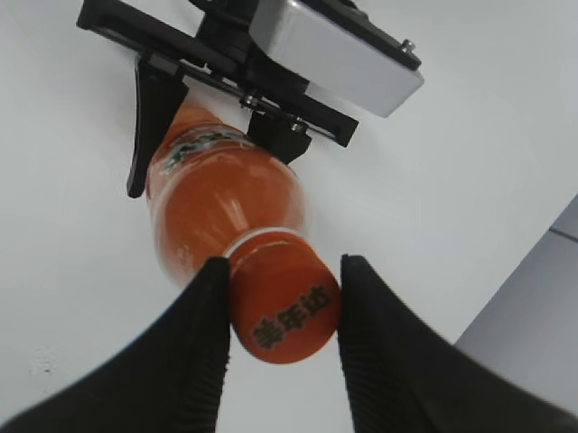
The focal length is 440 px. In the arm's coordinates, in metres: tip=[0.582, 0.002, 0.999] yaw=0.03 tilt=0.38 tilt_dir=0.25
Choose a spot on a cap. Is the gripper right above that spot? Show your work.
Cap: at (284, 310)
Spot straight below the gripper: (287, 292)
Error right in the picture: about -0.005 m
Error up in the picture: about 0.003 m
Picture right, in the arm's axes = (cos(yaw), sin(yaw)) = (cos(0.03), sin(0.03)) = (1.000, 0.030)
Picture up, in the arm's axes = (-sin(yaw), cos(yaw)) = (-0.030, 1.000)
Move = error right * picture right + error up * picture up = -0.005 * (1.000, 0.030) + 0.003 * (-0.030, 1.000) = (-0.005, 0.003) m
Target = tip + move = (0.582, 0.002) + (-0.005, 0.003) = (0.577, 0.005) m
Length of the move = sqrt((-0.005)^2 + 0.003^2) = 0.006 m
Lined up (within 0.02 m)? 0.006 < 0.02, so yes
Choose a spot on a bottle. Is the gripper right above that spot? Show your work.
Bottle: at (222, 198)
Spot straight below the gripper: (287, 292)
Error right in the picture: about -0.008 m
Error up in the picture: about 0.016 m
Picture right, in the arm's axes = (cos(yaw), sin(yaw)) = (cos(0.03), sin(0.03)) = (1.000, 0.030)
Picture up, in the arm's axes = (-sin(yaw), cos(yaw)) = (-0.030, 1.000)
Move = error right * picture right + error up * picture up = -0.008 * (1.000, 0.030) + 0.016 * (-0.030, 1.000) = (-0.008, 0.016) m
Target = tip + move = (0.582, 0.002) + (-0.008, 0.016) = (0.574, 0.018) m
Length of the move = sqrt((-0.008)^2 + 0.016^2) = 0.018 m
Lined up (within 0.02 m)? 0.018 < 0.02, so yes
